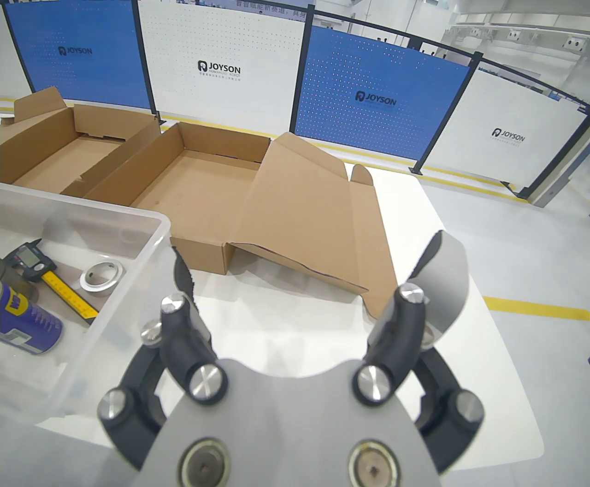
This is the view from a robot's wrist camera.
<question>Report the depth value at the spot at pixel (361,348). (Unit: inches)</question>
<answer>About 10.8in.</answer>
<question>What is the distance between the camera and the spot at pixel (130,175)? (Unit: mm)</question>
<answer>That's 366mm.</answer>
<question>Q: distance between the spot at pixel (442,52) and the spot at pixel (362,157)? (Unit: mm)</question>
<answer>approx 1120mm</answer>
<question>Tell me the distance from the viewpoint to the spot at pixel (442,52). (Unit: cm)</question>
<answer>Close to 184.0cm.</answer>
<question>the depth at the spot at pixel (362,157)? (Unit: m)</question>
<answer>2.415m or so.</answer>
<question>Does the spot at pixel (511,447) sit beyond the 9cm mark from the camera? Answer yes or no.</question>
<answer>Yes</answer>
